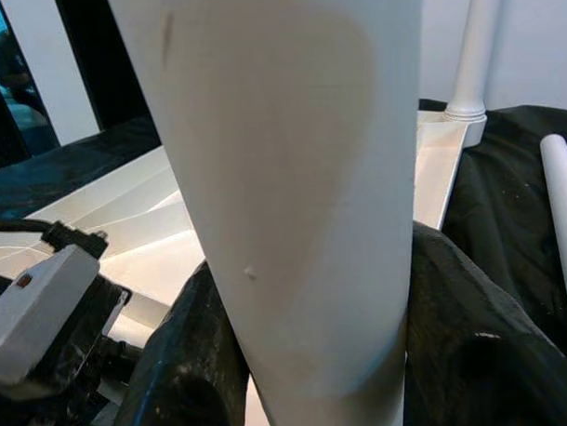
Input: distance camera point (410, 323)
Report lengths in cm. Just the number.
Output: 7
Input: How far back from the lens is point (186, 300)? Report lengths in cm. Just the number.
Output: 7
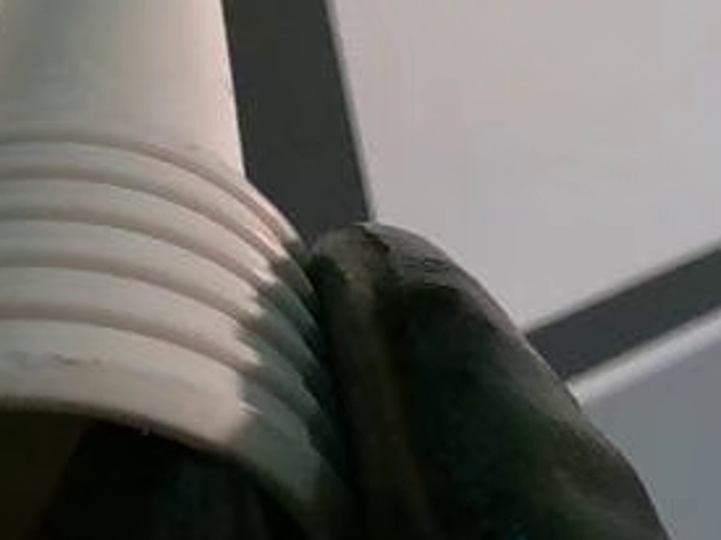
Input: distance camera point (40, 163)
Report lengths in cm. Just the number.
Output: 7
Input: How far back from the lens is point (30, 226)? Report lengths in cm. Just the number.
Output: 7
